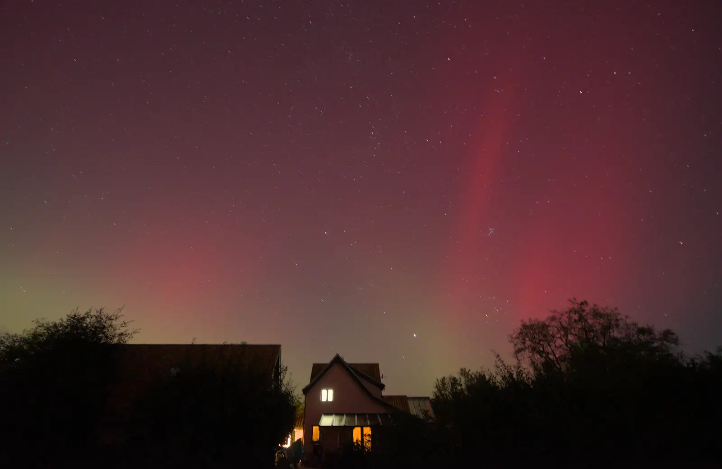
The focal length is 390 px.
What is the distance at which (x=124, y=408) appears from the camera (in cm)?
2672

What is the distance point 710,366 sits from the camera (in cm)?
1853

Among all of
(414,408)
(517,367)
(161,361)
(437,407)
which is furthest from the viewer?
(414,408)

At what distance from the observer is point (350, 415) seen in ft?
132

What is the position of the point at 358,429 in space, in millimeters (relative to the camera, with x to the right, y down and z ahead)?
(-291, 19399, 38812)

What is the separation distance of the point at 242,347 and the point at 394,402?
25.5 metres

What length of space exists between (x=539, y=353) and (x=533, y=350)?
0.79 metres

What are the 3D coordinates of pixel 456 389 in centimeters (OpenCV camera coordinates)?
(493, 804, 2019)

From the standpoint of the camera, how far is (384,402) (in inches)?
1649

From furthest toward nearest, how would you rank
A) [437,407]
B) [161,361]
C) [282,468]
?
[161,361]
[282,468]
[437,407]

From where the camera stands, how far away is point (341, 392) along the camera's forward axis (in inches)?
1689

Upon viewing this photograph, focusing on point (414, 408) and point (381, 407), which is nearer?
point (381, 407)

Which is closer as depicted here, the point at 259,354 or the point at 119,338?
the point at 119,338

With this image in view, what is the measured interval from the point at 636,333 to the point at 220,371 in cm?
3990

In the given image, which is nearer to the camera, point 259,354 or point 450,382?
point 450,382

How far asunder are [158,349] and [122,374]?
9687 millimetres

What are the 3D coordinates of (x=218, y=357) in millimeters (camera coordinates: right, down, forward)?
(-8625, 7413, 23609)

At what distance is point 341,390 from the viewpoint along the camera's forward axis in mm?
43031

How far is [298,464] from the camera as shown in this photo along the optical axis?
39.7 metres

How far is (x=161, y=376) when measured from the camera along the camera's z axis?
65.2ft

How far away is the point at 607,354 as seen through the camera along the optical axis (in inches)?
1094

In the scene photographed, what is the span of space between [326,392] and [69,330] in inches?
997

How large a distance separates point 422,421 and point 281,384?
8.51 metres
